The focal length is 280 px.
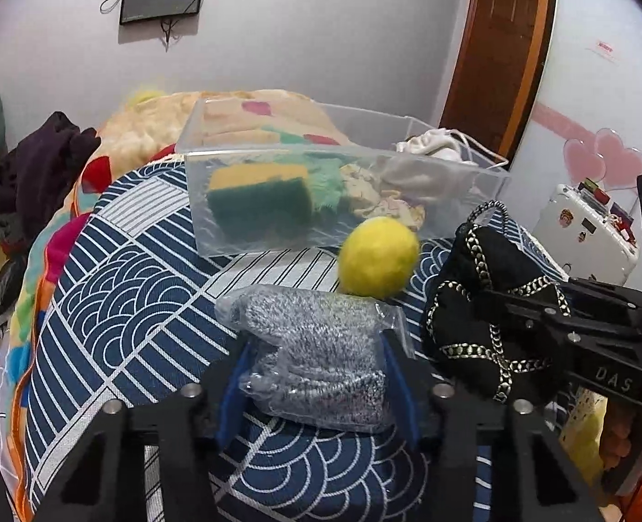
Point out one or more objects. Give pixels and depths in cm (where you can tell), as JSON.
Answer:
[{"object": "colourful blanket", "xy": [145, 121], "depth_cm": 53.9}, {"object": "yellow-green sponge", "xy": [259, 197], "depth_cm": 15.0}, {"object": "clear plastic bag", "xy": [314, 359]}, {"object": "white suitcase", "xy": [588, 231]}, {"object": "clear plastic bin", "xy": [478, 190]}, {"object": "yellow felt ball", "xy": [378, 256], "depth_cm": 14.1}]

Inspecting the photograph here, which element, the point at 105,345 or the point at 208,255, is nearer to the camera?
the point at 105,345

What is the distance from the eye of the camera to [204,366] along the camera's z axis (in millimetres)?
116

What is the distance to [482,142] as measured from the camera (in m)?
1.680

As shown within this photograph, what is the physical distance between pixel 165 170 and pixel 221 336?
220 mm

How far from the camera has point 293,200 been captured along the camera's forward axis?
159 millimetres

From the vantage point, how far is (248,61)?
118.8cm

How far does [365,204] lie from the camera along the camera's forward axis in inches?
6.99

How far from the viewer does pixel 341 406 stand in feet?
0.313

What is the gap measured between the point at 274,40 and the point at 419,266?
156.8cm

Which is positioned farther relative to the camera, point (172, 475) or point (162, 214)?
point (162, 214)

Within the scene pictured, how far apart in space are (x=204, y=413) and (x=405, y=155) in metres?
0.167

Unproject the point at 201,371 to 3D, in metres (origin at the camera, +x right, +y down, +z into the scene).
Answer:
(-0.055, 0.051, 0.114)

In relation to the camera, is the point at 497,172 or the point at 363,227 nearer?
the point at 363,227

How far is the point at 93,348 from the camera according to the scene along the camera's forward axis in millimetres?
104

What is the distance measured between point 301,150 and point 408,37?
81.75 inches

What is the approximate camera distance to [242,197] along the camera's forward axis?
0.483ft

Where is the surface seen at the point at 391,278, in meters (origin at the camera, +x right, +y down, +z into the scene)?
(0.037, 0.009, 0.144)
